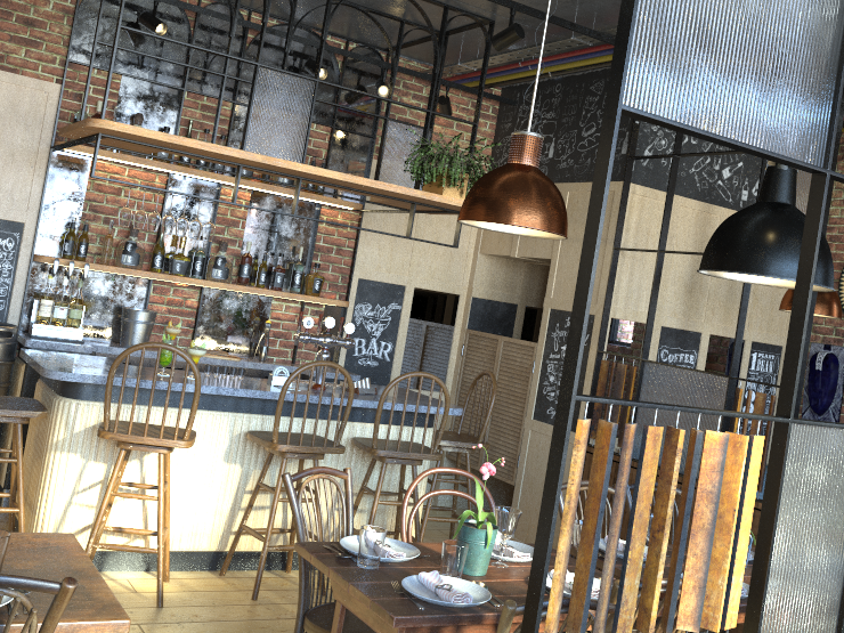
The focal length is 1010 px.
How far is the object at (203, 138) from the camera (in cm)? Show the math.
Edges: (204, 128), (201, 169)
Physical size ≈ 27.2 cm
Size in the image = √((204 - 201)² + (169 - 128)²) = 41 px
Distance from the camera = focal length × physical size / size in the image = 1010 × 27.2 / 41 = 670.0 cm
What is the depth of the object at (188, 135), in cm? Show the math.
Edges: (189, 119), (186, 165)
Physical size ≈ 30.5 cm
Size in the image = √((189 - 186)² + (165 - 119)²) = 46 px
Distance from the camera = focal length × physical size / size in the image = 1010 × 30.5 / 46 = 669.7 cm
